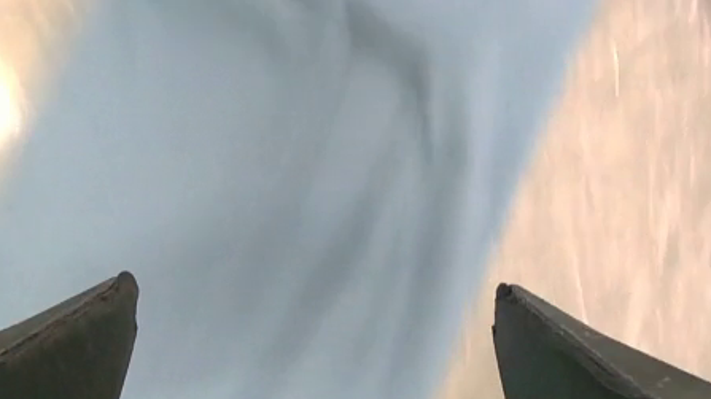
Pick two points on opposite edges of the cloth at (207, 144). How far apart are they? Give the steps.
True size ~ 26.5 cm
Opposite edges: (53, 75), (482, 268)
Size in pixels = sqrt((482 - 53)**2 + (268 - 75)**2) = 470 px
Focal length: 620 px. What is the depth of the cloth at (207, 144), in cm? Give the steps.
Distance from the camera = focal length * true size / size in pixels = 620 * 26.5 / 470 = 35.0 cm
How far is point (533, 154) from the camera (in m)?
0.399
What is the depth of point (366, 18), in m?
0.347
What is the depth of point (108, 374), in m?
0.132
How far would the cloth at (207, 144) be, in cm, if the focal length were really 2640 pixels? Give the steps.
Distance from the camera = focal length * true size / size in pixels = 2640 * 26.5 / 470 = 148.9 cm
